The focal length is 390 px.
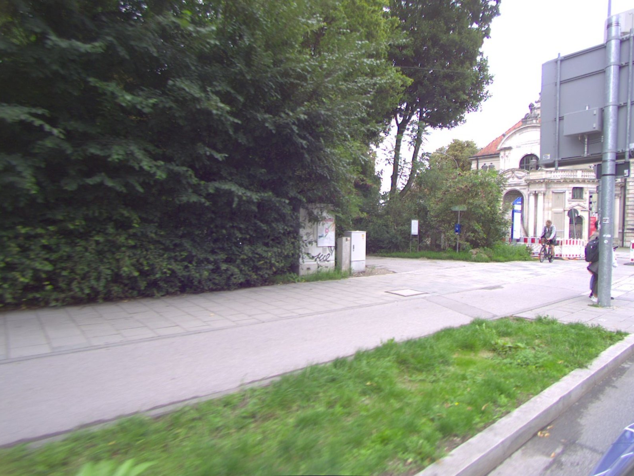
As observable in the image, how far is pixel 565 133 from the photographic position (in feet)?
28.2

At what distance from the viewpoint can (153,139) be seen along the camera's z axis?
7.89 m

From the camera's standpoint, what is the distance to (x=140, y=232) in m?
6.84

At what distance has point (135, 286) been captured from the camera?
6.97m

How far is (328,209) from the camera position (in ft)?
33.3

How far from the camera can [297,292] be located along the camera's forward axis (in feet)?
25.8

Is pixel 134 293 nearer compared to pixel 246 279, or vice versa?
pixel 134 293

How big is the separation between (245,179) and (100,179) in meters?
2.76

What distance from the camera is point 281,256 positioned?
865 centimetres

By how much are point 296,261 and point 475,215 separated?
11110mm

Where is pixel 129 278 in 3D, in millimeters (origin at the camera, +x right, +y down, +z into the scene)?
(-3267, 680, 6924)

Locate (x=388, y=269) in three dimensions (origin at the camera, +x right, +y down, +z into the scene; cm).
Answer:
(226, 96, 1237)

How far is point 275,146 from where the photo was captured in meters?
9.24

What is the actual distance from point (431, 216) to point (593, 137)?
10.2 meters

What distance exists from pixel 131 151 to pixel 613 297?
9.16 metres

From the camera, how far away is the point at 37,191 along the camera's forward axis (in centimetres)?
582

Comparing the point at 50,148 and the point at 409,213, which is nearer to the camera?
the point at 50,148

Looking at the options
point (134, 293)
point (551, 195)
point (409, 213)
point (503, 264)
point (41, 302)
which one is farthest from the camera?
point (551, 195)

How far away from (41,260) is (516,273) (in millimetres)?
12060

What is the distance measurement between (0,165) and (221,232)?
3.51 meters

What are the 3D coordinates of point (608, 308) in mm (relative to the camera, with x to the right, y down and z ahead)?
(5425, 1269, 7267)

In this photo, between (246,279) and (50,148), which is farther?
(246,279)

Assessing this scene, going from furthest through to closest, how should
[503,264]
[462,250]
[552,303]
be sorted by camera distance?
[462,250] > [503,264] > [552,303]
